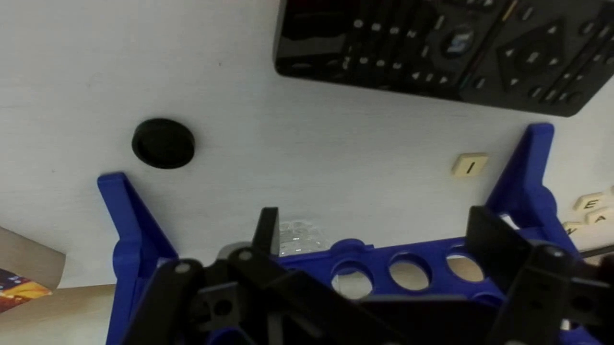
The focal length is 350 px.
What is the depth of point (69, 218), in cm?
23.5
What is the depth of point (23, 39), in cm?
14.8
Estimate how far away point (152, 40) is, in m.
0.155
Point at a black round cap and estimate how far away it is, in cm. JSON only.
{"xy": [163, 143], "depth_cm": 19.4}
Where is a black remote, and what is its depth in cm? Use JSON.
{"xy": [431, 53], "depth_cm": 15.0}
